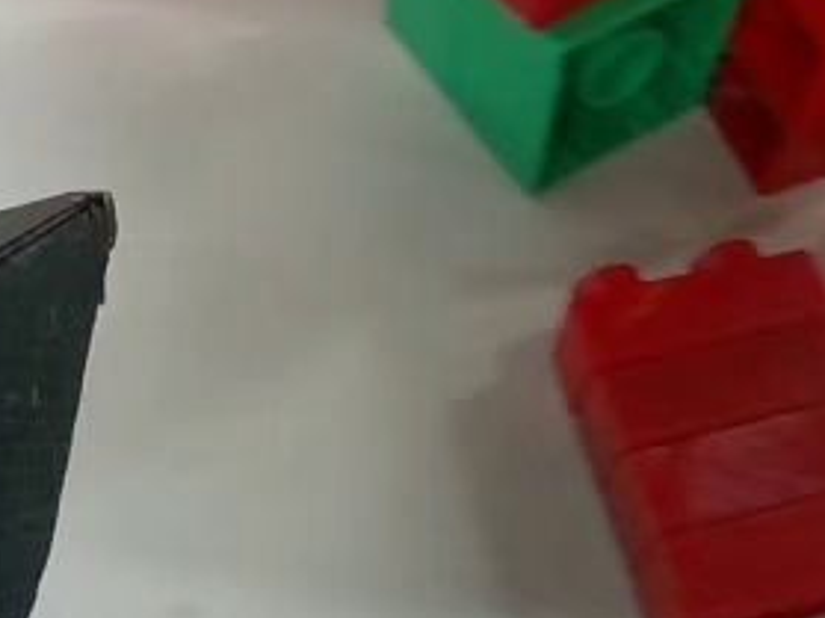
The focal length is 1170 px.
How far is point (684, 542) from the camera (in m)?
0.116
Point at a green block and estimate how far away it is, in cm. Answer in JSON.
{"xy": [554, 96], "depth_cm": 14.1}
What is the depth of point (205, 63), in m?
0.175
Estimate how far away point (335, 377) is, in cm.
14.5
